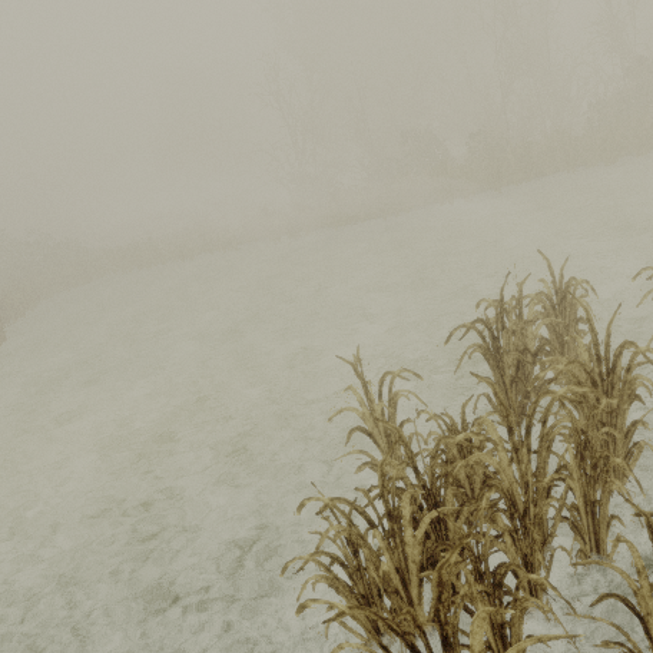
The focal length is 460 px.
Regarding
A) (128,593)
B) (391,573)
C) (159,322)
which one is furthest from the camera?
(159,322)

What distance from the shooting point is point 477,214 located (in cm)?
1866

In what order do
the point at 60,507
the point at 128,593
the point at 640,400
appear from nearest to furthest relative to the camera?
the point at 640,400 < the point at 128,593 < the point at 60,507

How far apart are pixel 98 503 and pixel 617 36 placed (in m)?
30.5

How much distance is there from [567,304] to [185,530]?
5.44 meters

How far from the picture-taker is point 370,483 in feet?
17.5

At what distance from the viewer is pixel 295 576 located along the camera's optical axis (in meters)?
4.36

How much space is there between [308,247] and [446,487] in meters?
20.5

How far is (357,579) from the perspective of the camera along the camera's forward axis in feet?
10.3

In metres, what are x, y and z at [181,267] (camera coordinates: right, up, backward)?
(-9.12, 3.64, -30.46)

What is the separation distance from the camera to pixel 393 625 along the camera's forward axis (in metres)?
1.77

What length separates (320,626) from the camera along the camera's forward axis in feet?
12.3

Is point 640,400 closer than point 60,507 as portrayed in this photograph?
Yes

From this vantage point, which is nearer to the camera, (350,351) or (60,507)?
(60,507)

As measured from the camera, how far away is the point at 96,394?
38.5 ft

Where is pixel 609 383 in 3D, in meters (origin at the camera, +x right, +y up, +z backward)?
(2.29, -0.46, -3.50)

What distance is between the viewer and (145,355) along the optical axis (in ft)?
44.8

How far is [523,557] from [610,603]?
3.05 feet

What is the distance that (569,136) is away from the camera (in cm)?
2045

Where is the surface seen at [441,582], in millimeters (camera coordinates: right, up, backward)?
(439, -972, -1631)

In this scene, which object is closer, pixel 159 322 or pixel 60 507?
pixel 60 507
